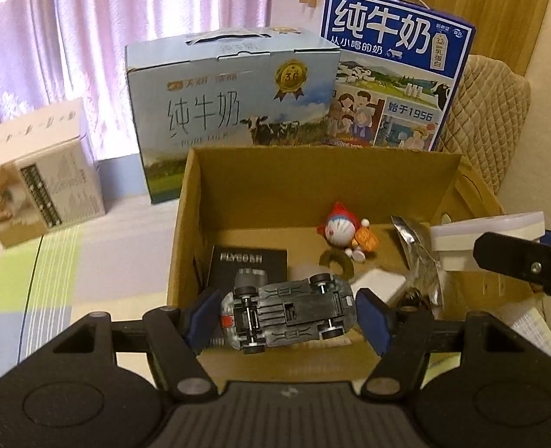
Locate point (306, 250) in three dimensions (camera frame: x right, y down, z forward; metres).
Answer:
(0.039, 0.033, 0.403)

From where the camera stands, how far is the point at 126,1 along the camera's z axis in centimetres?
91.1

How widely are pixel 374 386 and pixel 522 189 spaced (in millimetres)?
1001

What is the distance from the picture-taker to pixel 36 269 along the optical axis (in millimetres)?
341

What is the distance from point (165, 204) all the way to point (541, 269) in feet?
1.43

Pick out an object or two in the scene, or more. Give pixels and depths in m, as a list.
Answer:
- open cardboard box [194,200]: 0.297 m
- table [60,269]: 0.350 m

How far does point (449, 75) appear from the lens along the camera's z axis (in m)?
0.40

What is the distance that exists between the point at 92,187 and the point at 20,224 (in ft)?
0.42

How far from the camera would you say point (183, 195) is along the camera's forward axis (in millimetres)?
272

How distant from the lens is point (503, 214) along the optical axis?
0.29m

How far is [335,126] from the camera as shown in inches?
20.66

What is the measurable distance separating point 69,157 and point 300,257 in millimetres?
315

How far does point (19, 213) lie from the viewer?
333 mm

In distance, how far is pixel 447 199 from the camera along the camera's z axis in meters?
0.40

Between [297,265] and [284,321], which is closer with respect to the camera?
[284,321]

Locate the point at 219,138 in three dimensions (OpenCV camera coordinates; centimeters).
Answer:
(-7.4, -11.1, 40.9)

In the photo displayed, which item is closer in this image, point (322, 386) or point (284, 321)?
point (322, 386)

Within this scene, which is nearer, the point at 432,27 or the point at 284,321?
the point at 284,321
